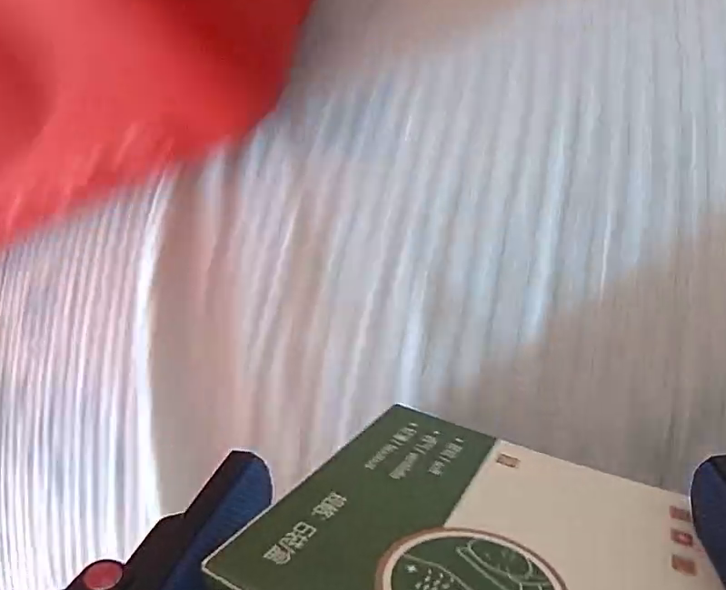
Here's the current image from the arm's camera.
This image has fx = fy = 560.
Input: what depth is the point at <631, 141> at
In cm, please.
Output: 16.0cm
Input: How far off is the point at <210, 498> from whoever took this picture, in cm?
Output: 9.8cm
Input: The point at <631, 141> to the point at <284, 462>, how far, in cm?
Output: 15.4cm
